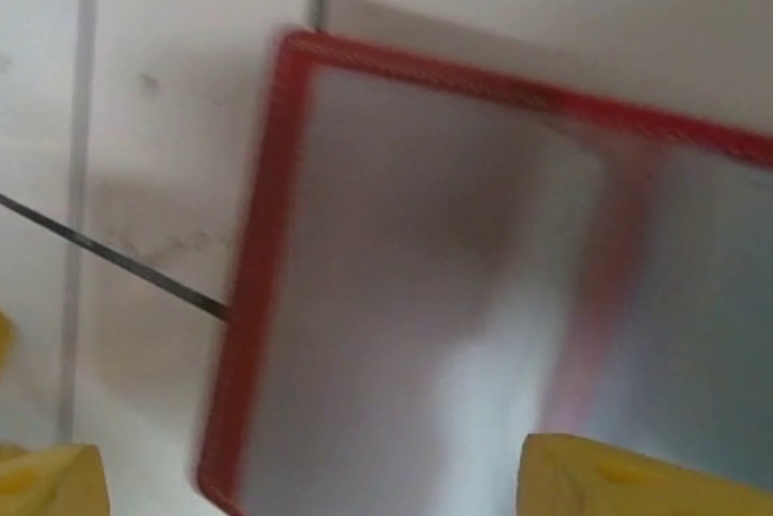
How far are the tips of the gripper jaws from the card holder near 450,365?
5.5 centimetres

